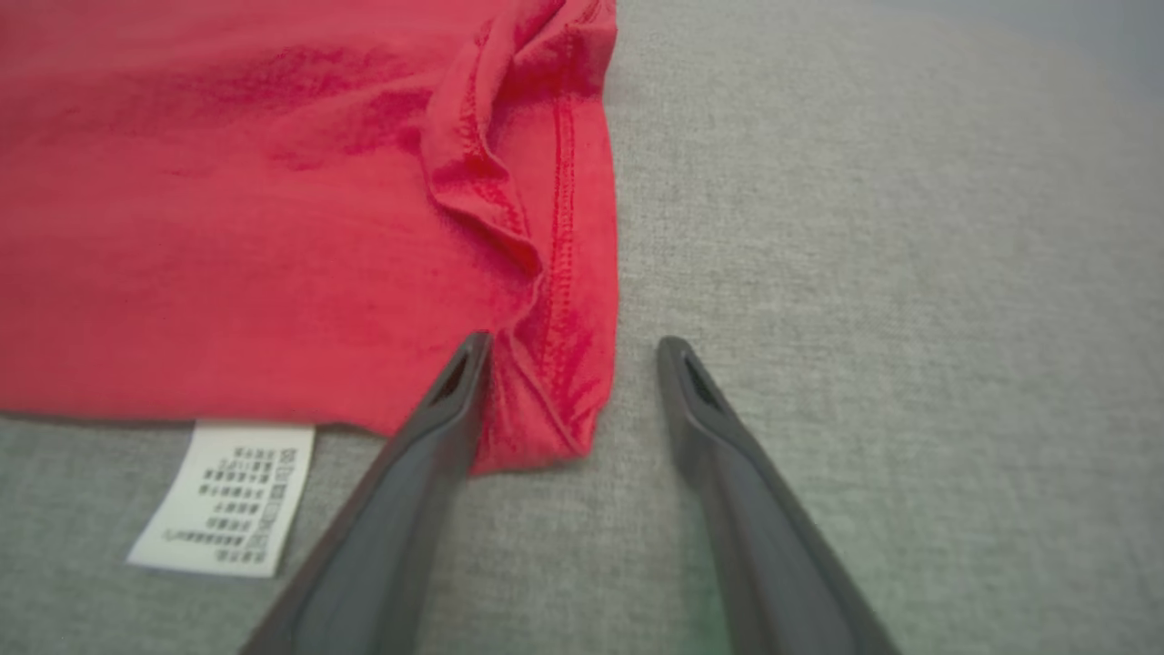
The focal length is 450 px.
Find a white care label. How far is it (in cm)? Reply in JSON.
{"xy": [223, 496], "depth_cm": 8.2}
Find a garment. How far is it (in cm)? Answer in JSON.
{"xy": [226, 226], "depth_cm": 11.4}
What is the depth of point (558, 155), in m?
0.141
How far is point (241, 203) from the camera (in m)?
0.120
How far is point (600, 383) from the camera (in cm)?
10.0
